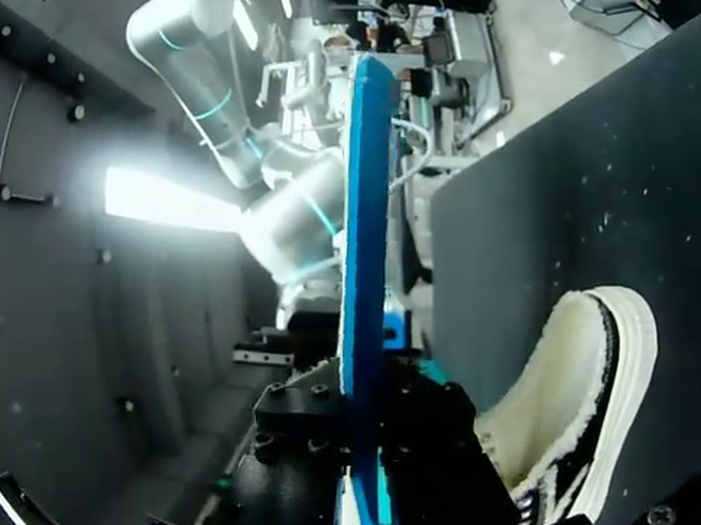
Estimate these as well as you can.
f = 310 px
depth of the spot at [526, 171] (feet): 0.9
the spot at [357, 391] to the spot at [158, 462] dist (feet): 12.8
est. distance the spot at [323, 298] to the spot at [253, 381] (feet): 16.2
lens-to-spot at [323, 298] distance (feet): 0.9
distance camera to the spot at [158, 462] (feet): 7.8
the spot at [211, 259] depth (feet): 12.8
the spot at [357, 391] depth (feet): 0.3
